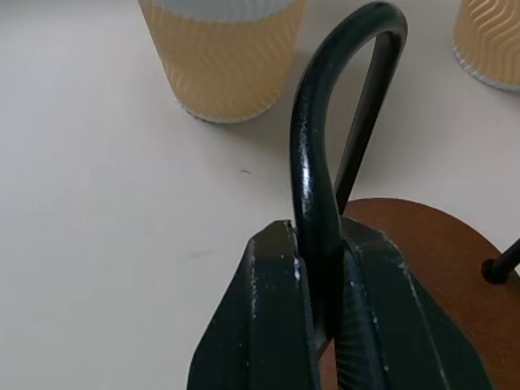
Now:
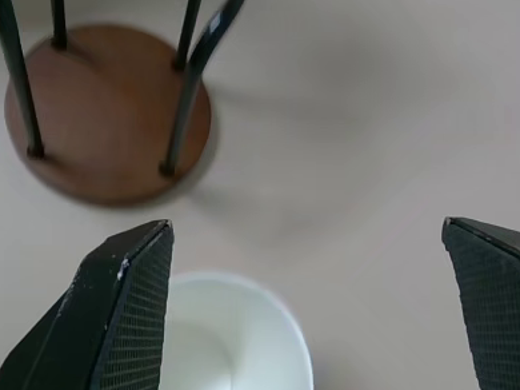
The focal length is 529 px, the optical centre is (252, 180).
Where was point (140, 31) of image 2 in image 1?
[441, 207]
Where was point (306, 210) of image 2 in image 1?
out of view
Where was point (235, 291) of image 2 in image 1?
out of view
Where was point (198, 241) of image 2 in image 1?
out of view
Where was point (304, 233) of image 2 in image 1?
out of view
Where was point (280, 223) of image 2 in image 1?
out of view
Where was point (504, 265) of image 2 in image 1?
on the gripper
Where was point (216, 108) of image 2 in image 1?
out of view
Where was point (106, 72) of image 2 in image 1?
hidden
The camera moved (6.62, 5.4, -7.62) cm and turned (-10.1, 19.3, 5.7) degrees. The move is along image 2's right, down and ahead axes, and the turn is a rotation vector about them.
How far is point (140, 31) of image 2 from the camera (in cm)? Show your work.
In image 1: (441, 207)
Lens distortion: small
Without the rotation = (441, 207) rotated by (10.1, -19.3, -5.7) degrees = (253, 104)
Shift in x = 253 - 140 = 113 px
Pixels from centre = 253 - 252 = 1 px
Depth = (focal length * move right - pixels from centre * move ahead) / shift = (529 * 6.62 - 1 * (-7.62)) / 113 = (3501.98 - (-7.62)) / 113 = 3509.6 / 113 = 31.1 cm
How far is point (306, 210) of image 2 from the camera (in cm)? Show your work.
In image 1: out of view, so can't triangulate
Depth ≈ 30.0 cm
